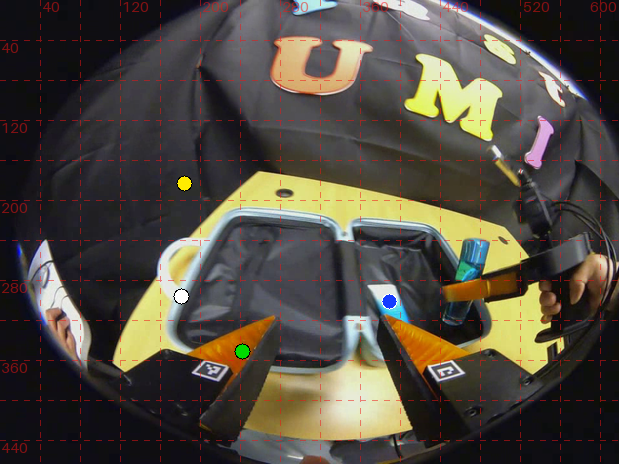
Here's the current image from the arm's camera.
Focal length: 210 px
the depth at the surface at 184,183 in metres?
0.586

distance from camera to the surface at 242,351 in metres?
0.089

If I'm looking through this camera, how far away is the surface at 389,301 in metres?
0.284

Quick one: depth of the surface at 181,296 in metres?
0.201

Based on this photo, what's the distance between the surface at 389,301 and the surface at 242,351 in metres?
0.258

